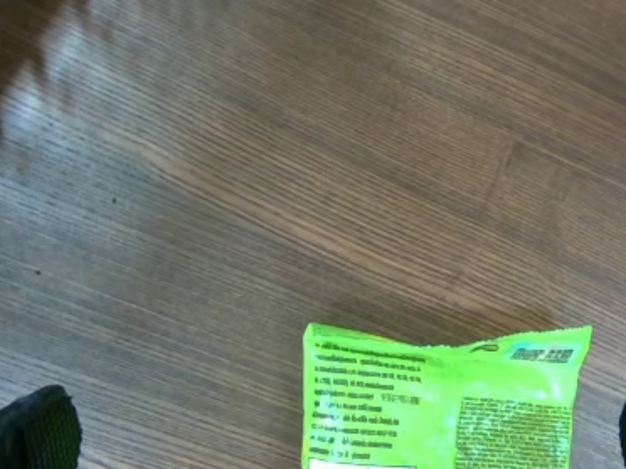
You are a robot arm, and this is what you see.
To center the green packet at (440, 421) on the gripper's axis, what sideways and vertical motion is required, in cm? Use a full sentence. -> To center the green packet at (440, 421) on the tool axis, the gripper moves 3.9 centimetres right and 11.5 centimetres down.
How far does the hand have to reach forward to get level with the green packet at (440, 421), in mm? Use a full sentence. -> Counting only the direction the gripper points, the green packet at (440, 421) is ahead of the jaw tips by 110 millimetres.
